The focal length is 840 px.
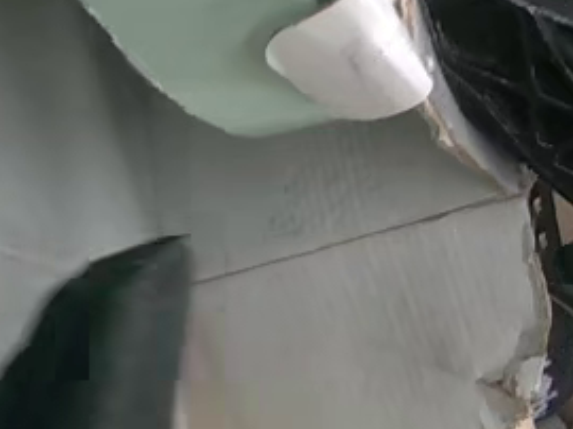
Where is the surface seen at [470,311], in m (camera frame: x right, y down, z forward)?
(0.040, 0.021, 0.177)

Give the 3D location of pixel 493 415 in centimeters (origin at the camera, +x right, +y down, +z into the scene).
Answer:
(4.6, 4.5, 18.3)

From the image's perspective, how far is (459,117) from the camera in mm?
144

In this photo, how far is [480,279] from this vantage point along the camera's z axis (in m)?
0.17

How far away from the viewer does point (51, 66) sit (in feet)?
0.54

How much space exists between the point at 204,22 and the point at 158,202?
0.09m

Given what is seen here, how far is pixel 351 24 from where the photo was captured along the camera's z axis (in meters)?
0.10

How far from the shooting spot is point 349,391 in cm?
19.0

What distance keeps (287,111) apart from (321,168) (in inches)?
2.46

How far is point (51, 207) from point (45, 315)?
5.7 cm

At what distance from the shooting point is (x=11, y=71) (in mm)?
151

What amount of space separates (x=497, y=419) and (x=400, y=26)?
108 mm

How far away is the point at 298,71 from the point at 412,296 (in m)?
0.09

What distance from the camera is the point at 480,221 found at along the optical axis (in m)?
0.17

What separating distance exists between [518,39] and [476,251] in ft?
0.17

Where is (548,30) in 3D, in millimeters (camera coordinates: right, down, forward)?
(44, -31, 135)

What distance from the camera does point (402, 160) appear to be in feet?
0.57

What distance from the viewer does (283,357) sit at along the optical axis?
0.631 feet
